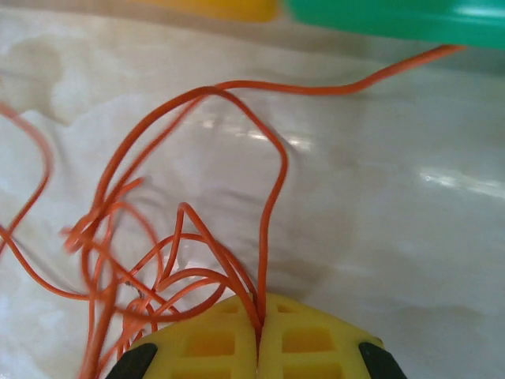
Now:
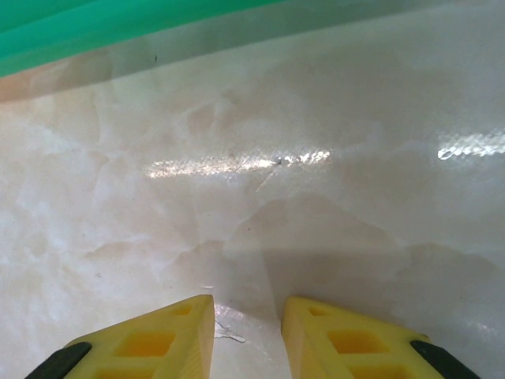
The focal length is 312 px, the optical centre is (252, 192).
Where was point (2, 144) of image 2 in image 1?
[181, 86]
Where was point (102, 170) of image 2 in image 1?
[336, 173]
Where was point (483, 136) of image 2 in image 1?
out of view
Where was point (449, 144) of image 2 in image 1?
out of view
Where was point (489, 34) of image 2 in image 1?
out of view
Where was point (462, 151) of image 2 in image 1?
out of view
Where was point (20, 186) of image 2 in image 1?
[188, 147]
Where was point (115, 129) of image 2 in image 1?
[383, 132]
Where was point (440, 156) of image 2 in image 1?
out of view
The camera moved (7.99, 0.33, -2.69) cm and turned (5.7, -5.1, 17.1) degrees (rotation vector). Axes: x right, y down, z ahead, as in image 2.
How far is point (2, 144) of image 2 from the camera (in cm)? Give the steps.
Match in image 1: (181, 86)
Lens distortion: small
With the camera's turn undone = (181, 86) rotated by (-5.7, 5.1, -17.1) degrees = (189, 141)
Disparity in x = 189 − 2 = 187 px
Pixels from centre = 189 − 252 = -63 px
Depth = (focal length × move right − pixels from centre × move ahead) / disparity = (312 × 7.99 − (-63) × (-2.69)) / 187 = (2492.88 − 169.47) / 187 = 2323.41 / 187 = 12.4 cm
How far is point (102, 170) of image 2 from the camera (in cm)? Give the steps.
Match in image 1: (336, 173)
Lens distortion: small
With the camera's turn undone = (336, 173) rotated by (-5.7, 5.1, -17.1) degrees = (361, 175)
Disparity in x = 361 − 102 = 259 px
Pixels from centre = 361 − 252 = 109 px
Depth = (focal length × move right − pixels from centre × move ahead) / disparity = (312 × 7.99 − 109 × (-2.69)) / 259 = (2492.88 − (-293.21)) / 259 = 2786.09 / 259 = 10.8 cm
